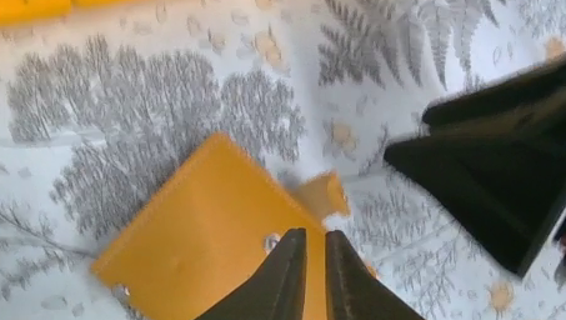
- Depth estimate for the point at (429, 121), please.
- 26.6 centimetres
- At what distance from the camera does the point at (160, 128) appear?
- 24.8 centimetres
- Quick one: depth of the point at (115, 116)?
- 24.2 centimetres
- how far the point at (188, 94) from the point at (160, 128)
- 2.1 centimetres
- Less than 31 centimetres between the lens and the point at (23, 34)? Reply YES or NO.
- YES
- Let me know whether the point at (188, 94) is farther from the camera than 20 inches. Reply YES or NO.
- NO
